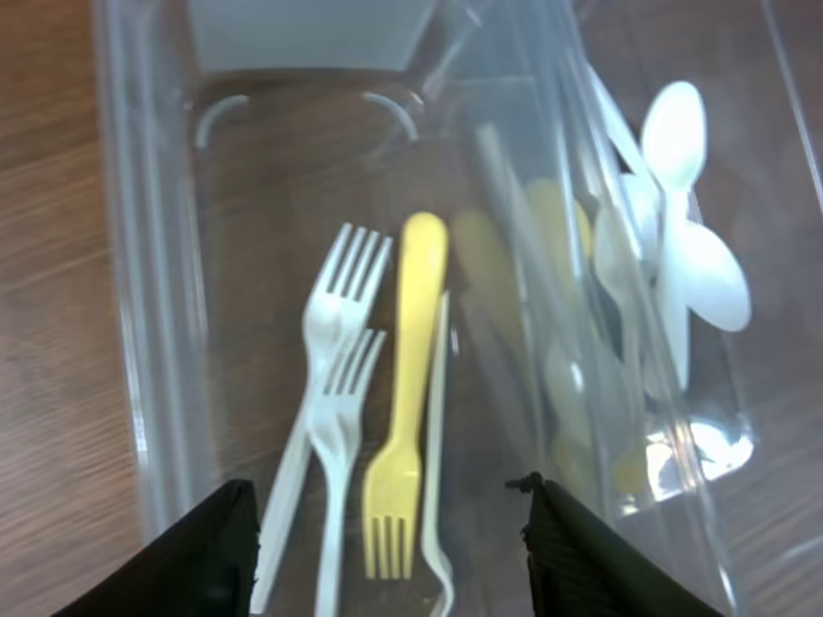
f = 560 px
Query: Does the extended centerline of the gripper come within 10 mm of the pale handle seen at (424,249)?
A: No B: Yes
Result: A: No
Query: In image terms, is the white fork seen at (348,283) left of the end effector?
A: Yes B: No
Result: A: Yes
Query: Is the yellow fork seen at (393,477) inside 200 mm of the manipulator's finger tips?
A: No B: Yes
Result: B: Yes
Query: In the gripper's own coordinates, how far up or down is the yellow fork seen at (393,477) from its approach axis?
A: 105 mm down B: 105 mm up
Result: A: 105 mm down
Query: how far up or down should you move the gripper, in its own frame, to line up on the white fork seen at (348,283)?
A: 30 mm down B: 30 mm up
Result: A: 30 mm down
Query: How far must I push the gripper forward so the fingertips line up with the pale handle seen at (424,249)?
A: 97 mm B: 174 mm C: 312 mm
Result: B: 174 mm
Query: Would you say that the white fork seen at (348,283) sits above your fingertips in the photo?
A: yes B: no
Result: A: yes
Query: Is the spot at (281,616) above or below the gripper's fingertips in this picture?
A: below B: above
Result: A: below
